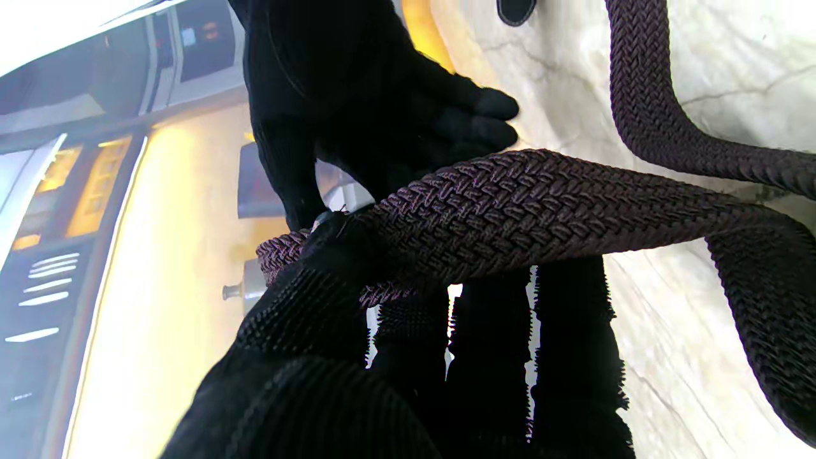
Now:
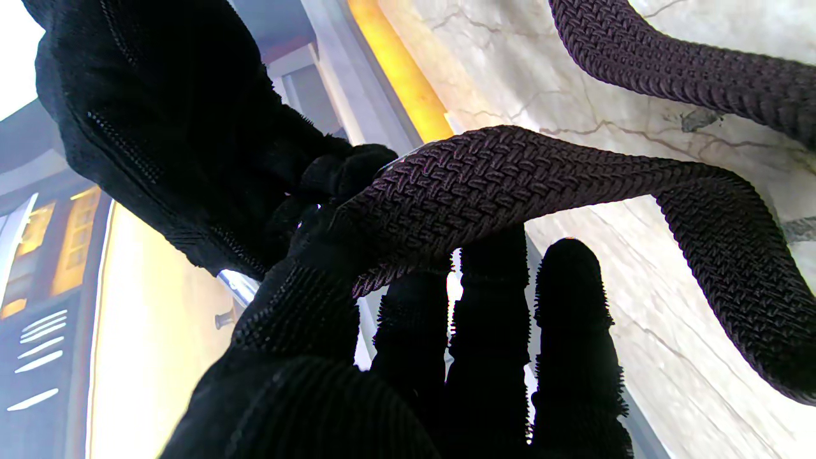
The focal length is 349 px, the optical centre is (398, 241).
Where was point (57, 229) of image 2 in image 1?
[80, 172]
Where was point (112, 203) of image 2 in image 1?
[139, 157]
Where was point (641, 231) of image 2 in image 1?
[658, 285]
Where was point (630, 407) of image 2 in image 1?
hidden
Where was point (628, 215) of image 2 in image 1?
[648, 268]
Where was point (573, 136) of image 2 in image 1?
hidden
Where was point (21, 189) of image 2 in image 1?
[49, 126]
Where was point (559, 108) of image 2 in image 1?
[601, 155]
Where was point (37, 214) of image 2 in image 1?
[63, 154]
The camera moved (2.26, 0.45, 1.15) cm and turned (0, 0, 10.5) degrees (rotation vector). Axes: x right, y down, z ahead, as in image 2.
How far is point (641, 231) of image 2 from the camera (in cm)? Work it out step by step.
Match in image 1: (658, 285)
Lens distortion: small
Without the rotation = (658, 285) rotated by (0, 0, -10.5) degrees = (662, 237)
Shift in x = 662 − 641 = 21 px
Pixels from centre = 662 − 398 = 264 px
Depth = (focal length × move right − pixels from centre × move ahead) ÷ shift = (349 × 2.26 − 264 × 1.15) ÷ 21 = (788.74 − 303.6) ÷ 21 = 485.14 ÷ 21 = 23.1 cm
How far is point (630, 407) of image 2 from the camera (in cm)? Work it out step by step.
Match in image 1: hidden, so can't triangulate
Depth by eye ≈ 37.6 cm
